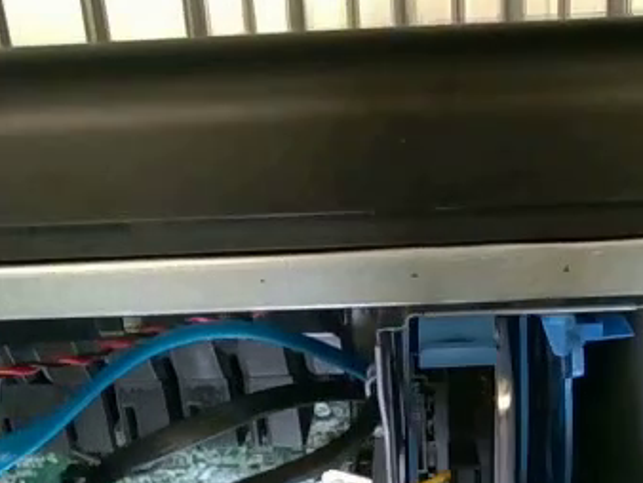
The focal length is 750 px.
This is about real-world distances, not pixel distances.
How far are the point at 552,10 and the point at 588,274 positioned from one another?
179 millimetres

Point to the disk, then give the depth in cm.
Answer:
(436, 409), 16.4 cm

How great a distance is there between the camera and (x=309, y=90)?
13.1cm

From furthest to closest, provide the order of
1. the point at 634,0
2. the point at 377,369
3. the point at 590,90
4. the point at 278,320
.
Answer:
the point at 634,0 > the point at 278,320 > the point at 377,369 > the point at 590,90

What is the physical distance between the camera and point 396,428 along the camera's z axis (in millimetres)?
168

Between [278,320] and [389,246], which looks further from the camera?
[278,320]

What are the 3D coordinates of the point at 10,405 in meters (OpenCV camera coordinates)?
(-0.097, 0.052, 0.244)

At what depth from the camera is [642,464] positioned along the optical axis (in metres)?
0.192

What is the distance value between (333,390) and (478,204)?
94mm

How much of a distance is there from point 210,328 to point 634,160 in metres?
0.116

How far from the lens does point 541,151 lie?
0.416 ft

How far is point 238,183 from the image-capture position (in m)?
0.135

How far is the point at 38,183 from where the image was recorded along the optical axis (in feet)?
0.457

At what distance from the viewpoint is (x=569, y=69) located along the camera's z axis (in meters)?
0.125

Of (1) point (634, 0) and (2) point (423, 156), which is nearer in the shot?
(2) point (423, 156)

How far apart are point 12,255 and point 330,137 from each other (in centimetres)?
6.3

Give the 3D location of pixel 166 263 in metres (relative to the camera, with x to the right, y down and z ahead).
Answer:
(-0.028, 0.004, 0.142)

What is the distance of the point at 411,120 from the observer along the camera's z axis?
0.422 ft
